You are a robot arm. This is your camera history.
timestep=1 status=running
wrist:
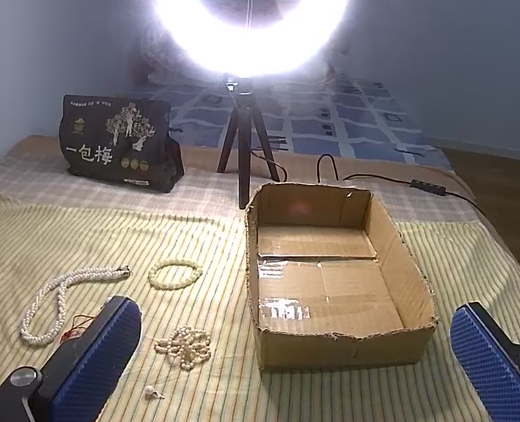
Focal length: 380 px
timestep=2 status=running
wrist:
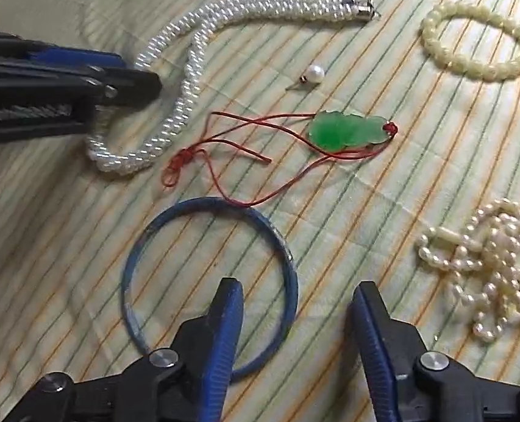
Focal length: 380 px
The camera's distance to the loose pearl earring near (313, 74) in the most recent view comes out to 0.156 meters.
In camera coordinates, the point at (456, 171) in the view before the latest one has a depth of 1.602 meters.
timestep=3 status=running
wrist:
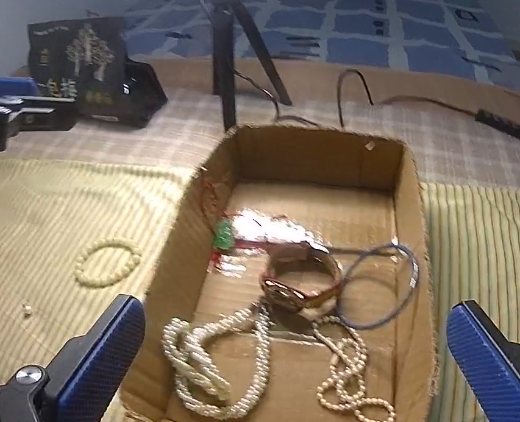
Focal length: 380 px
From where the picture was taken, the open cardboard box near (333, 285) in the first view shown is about 0.432 meters away.
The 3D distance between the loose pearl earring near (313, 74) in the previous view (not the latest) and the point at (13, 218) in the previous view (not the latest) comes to 0.171 meters.
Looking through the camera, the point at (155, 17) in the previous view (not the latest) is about 0.198 meters away.
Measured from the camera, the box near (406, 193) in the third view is 0.299 meters away.
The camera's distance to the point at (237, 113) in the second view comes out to 0.160 meters.
